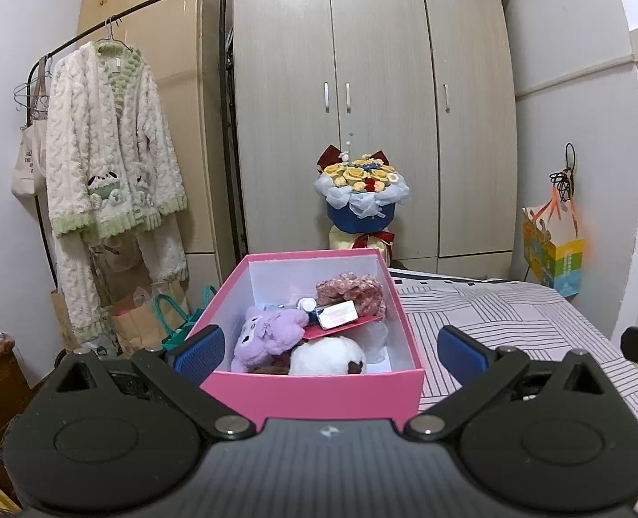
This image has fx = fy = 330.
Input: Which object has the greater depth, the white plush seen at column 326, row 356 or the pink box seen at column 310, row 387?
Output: The white plush.
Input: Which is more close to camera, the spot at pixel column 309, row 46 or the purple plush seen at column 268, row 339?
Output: The purple plush seen at column 268, row 339.
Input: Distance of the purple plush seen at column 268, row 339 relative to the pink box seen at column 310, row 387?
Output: 150 millimeters.
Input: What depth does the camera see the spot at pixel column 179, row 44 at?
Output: 1056 millimeters.
